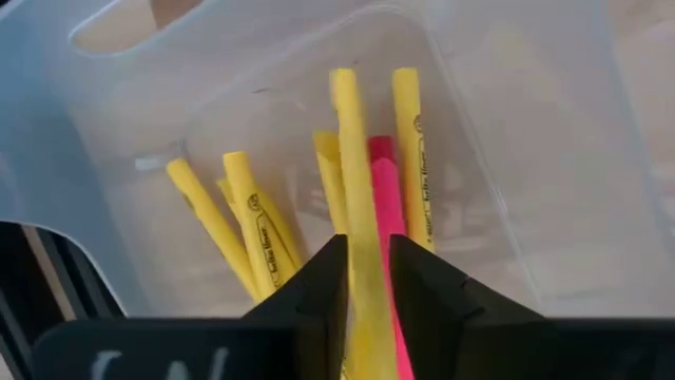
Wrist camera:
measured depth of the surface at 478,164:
132 millimetres.
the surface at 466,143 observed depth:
131 millimetres.
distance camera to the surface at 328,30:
129 millimetres.
